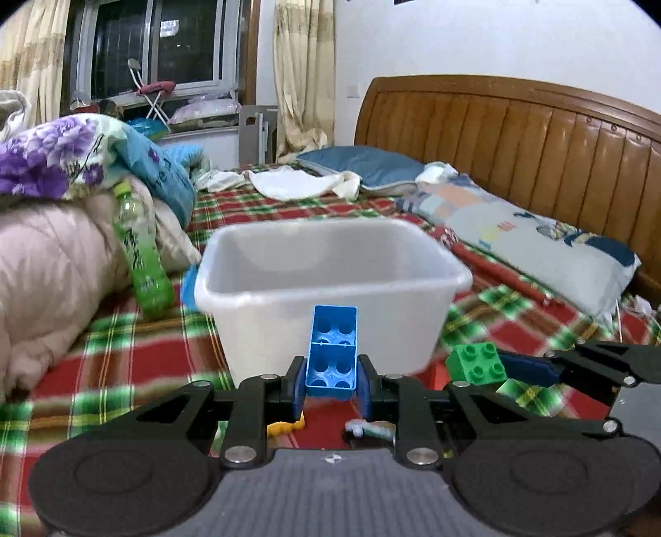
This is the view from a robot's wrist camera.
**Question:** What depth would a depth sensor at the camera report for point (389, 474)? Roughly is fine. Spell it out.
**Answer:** Two inches

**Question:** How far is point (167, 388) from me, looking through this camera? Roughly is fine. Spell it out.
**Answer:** Twelve inches

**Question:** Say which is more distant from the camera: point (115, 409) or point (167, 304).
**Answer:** Point (167, 304)

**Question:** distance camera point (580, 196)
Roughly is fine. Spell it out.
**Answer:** Twenty-seven inches

